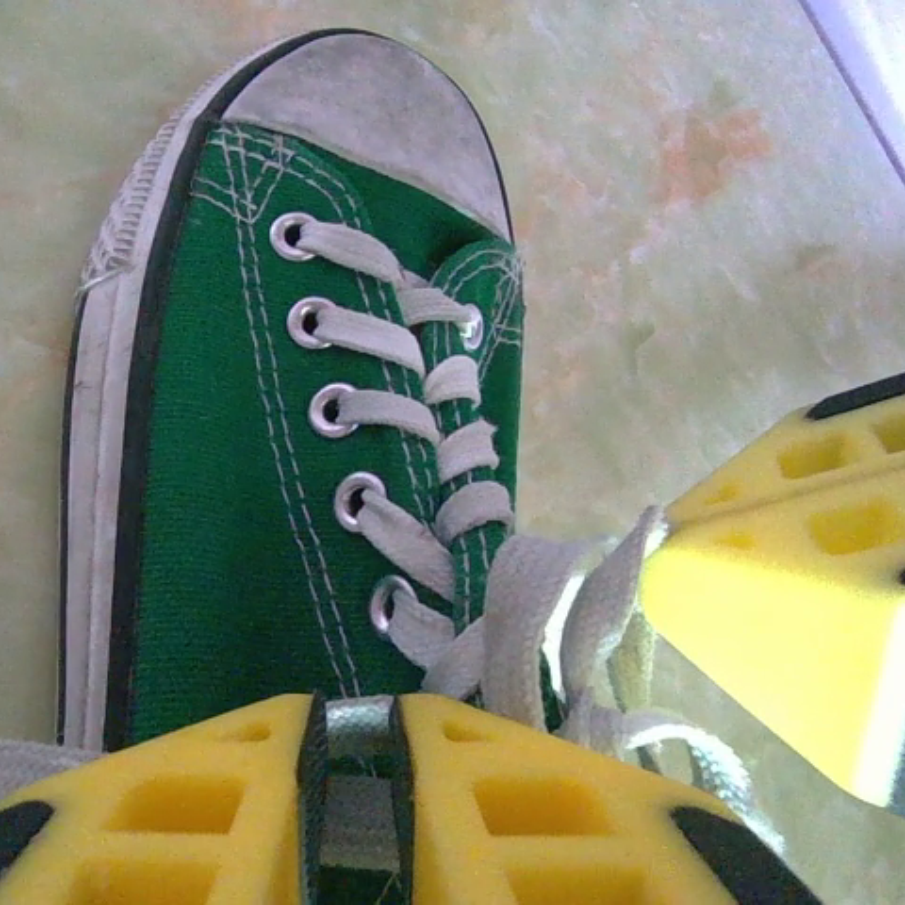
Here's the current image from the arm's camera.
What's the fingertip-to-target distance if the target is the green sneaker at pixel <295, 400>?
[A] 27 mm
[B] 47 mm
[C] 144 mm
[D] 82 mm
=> B
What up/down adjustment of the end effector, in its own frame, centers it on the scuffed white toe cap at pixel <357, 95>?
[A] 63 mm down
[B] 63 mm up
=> B
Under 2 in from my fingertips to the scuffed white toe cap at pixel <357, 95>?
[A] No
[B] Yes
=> A
